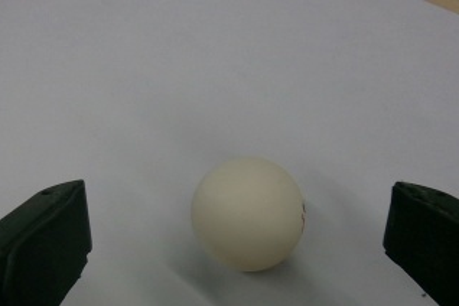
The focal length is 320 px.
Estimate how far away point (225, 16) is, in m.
0.19
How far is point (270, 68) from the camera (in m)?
0.17
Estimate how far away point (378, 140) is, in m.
0.15
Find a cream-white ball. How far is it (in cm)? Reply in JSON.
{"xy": [247, 205], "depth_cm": 9.7}
